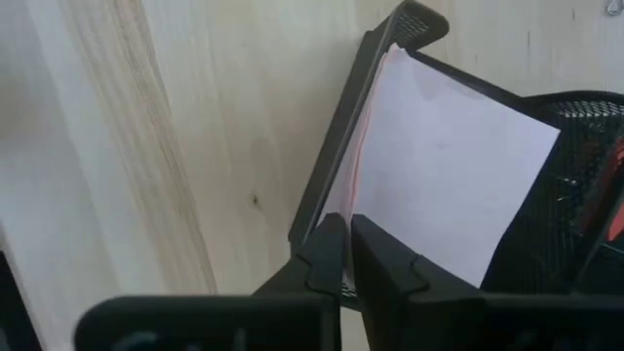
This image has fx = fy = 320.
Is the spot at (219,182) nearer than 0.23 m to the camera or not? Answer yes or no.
yes
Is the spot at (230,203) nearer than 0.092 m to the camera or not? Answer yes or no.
no
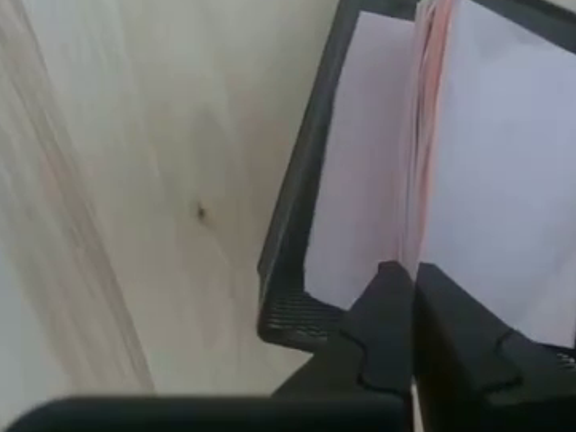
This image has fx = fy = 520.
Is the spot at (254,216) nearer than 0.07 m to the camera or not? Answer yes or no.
no
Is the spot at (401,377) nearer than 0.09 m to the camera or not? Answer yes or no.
yes
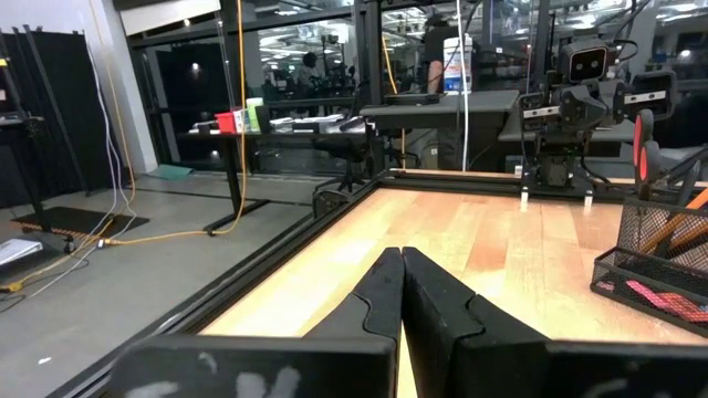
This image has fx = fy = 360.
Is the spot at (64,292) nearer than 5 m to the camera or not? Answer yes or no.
yes
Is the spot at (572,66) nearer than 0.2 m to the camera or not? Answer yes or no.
no
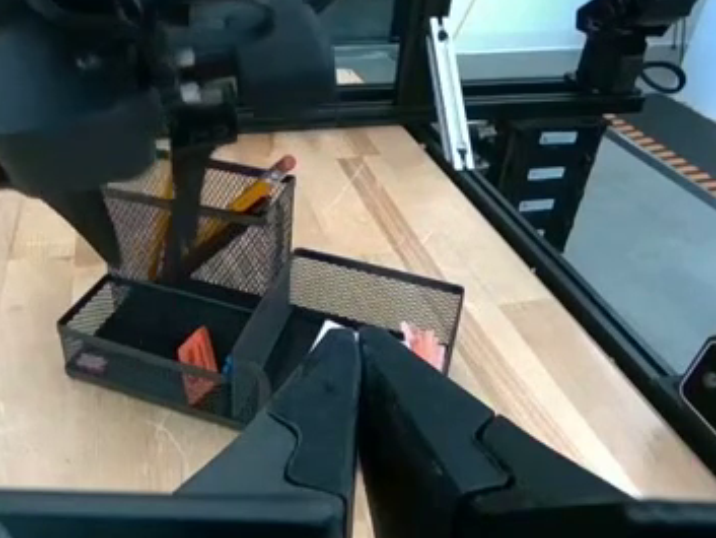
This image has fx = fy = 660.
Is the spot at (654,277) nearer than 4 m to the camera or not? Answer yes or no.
yes
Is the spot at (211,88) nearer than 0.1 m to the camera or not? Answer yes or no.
no
